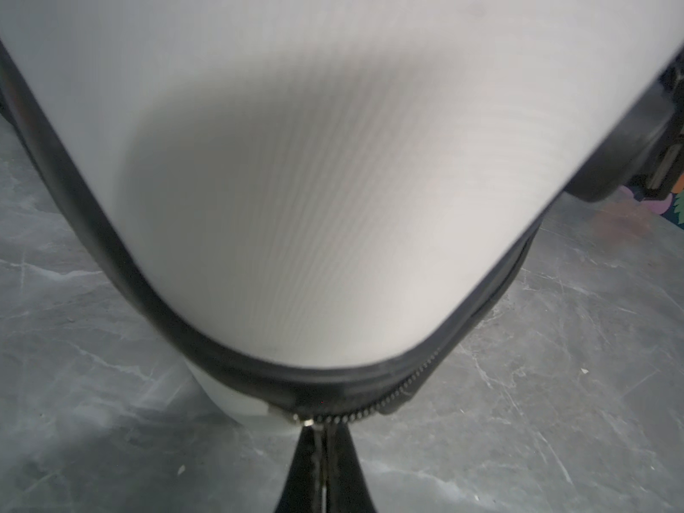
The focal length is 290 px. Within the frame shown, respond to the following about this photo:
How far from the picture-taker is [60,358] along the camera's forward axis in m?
0.147

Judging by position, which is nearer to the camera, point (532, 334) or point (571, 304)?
point (532, 334)

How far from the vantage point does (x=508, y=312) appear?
0.260 m

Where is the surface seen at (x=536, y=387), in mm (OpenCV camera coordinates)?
(142, 90, 216)

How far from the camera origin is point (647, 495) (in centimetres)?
18.6

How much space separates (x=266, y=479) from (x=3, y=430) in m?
0.122

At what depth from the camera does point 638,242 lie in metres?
0.419

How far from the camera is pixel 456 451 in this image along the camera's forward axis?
17.2cm

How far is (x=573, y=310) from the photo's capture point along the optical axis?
11.24 inches

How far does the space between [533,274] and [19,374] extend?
0.403 meters

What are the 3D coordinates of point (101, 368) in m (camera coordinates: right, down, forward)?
(-0.131, 0.057, 0.149)

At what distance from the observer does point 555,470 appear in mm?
180

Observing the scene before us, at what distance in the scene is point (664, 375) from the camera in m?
0.260

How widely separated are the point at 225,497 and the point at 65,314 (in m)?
0.135

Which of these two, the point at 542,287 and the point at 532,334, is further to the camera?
the point at 542,287

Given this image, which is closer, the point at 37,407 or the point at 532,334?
the point at 37,407

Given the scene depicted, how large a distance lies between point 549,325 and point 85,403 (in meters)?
0.338
